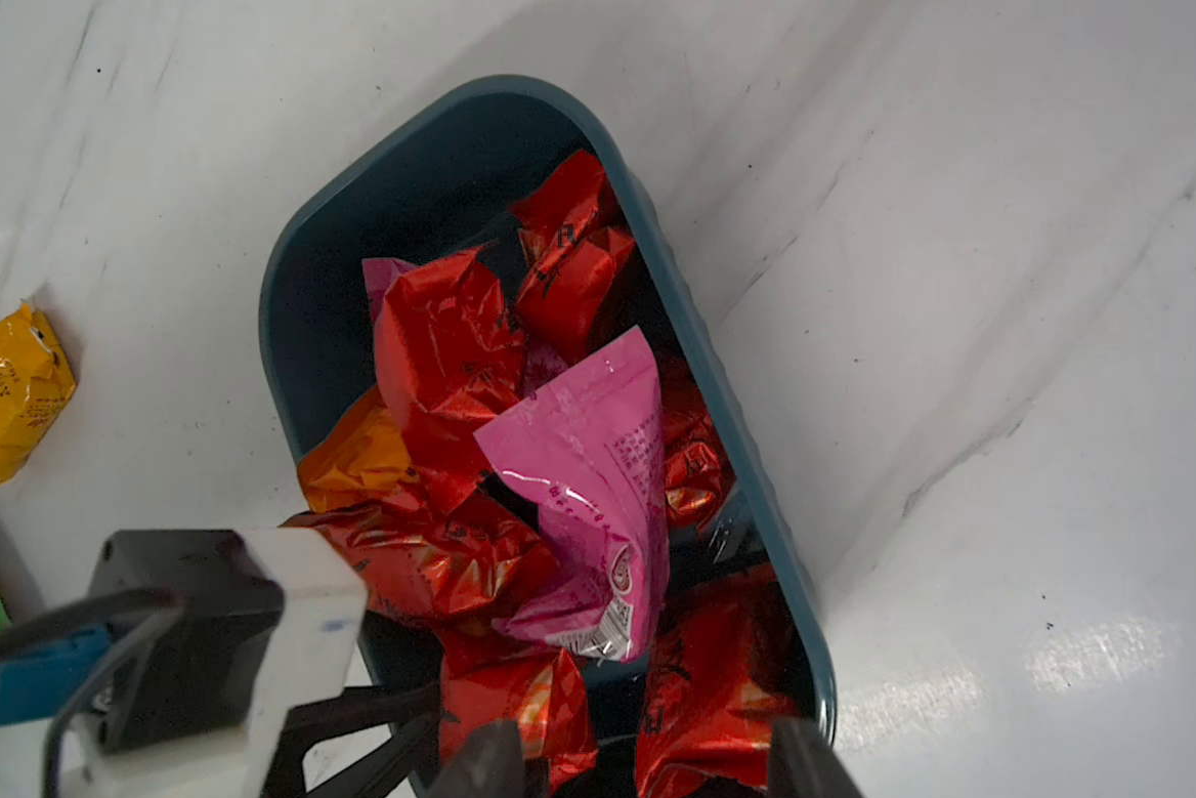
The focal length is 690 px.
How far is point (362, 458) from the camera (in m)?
0.24
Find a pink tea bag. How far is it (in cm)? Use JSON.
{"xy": [570, 448], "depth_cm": 19.2}
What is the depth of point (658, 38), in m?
0.27
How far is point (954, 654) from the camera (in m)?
0.24
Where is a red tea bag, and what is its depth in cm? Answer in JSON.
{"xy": [714, 699], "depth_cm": 20.4}
